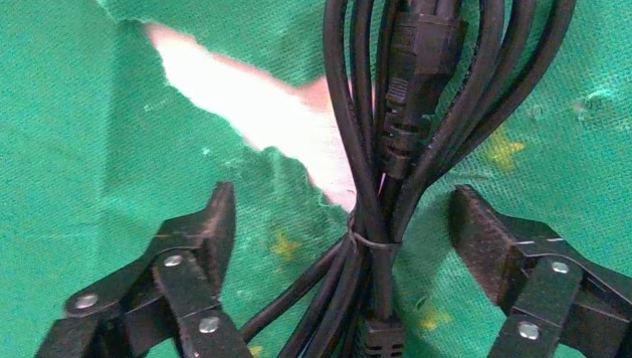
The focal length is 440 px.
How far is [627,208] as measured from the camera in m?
0.147

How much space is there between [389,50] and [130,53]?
0.099m

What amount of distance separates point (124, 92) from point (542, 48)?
0.487 ft

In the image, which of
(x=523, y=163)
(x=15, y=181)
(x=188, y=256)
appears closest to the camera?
(x=188, y=256)

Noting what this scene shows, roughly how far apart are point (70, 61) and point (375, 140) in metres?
0.125

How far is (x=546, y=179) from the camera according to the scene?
14.9 centimetres

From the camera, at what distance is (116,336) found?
100 mm

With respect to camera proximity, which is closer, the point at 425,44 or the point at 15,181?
the point at 425,44

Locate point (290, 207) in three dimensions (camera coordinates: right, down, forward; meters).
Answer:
(-0.010, 0.011, 0.172)

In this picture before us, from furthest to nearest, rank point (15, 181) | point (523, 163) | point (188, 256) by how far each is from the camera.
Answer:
point (15, 181) > point (523, 163) > point (188, 256)

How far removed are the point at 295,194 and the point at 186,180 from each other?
47 millimetres

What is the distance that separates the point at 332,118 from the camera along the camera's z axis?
0.157 metres

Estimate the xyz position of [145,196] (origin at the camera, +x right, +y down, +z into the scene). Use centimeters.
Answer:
(-7.3, 0.8, 18.6)

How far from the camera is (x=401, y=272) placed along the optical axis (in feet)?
0.551

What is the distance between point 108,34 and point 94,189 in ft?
0.221

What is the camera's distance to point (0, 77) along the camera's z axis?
0.181m

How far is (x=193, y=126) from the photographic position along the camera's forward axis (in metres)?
0.170

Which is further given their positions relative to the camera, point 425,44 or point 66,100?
point 66,100

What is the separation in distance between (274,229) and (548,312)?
10.8 cm

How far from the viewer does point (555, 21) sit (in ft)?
0.414

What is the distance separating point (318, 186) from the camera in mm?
167

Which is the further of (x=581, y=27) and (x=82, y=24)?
(x=82, y=24)

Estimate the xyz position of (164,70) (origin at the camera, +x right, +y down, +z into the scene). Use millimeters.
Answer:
(-57, -41, 165)
